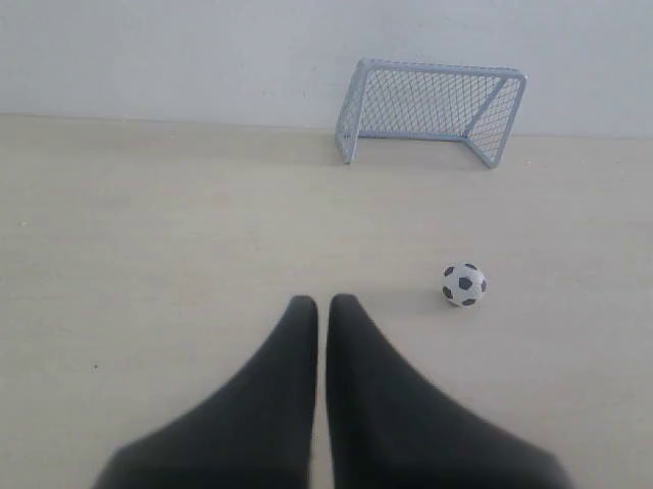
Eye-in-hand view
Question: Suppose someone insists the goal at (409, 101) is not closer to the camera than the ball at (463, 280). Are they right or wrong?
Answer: Right.

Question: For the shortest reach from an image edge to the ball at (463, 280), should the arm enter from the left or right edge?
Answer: Right.

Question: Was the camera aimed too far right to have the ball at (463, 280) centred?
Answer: No.

